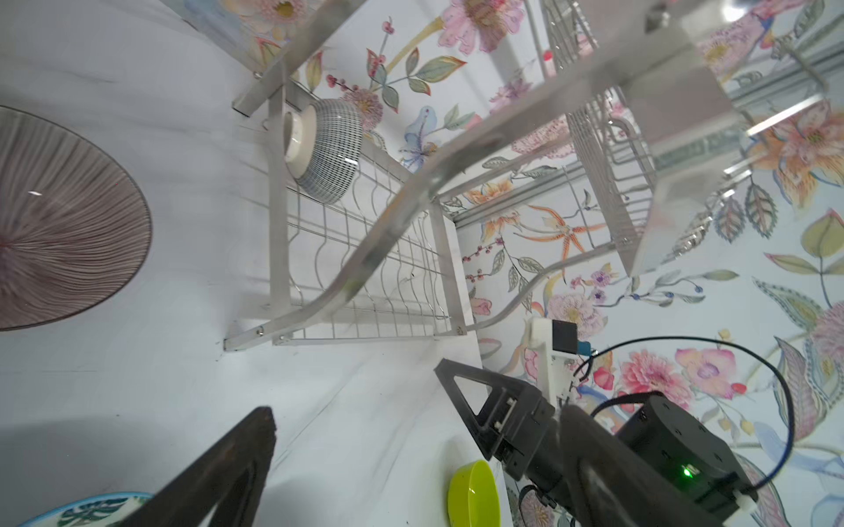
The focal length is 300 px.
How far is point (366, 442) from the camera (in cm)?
36.9
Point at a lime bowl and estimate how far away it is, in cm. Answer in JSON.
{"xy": [467, 480], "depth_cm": 45.3}
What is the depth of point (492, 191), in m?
0.83
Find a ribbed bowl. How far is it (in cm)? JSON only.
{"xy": [74, 213], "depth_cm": 19.7}
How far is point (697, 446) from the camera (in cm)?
21.5
